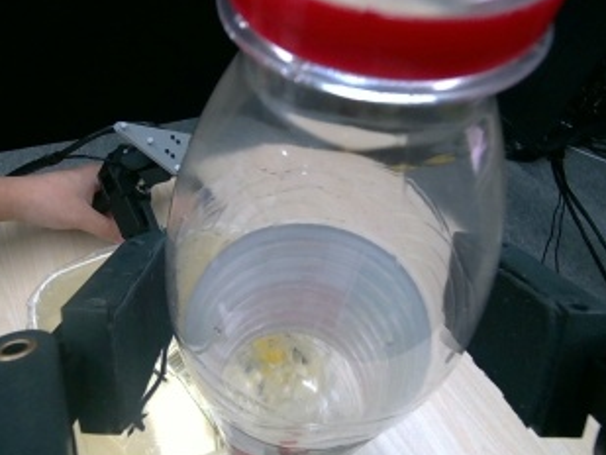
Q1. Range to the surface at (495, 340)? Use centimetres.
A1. Somewhere near 8.5 centimeters.

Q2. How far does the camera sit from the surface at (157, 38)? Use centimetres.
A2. Roughly 64.6 centimeters from the viewpoint.

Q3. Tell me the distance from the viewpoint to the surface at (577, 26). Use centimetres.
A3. The surface at (577, 26) sits about 145.5 centimeters away.

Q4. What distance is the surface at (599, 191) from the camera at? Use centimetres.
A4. About 167.4 centimeters from the camera.

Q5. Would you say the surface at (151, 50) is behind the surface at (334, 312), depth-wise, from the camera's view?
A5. yep

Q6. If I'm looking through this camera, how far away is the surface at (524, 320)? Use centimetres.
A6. Depth: 7.6 centimeters.

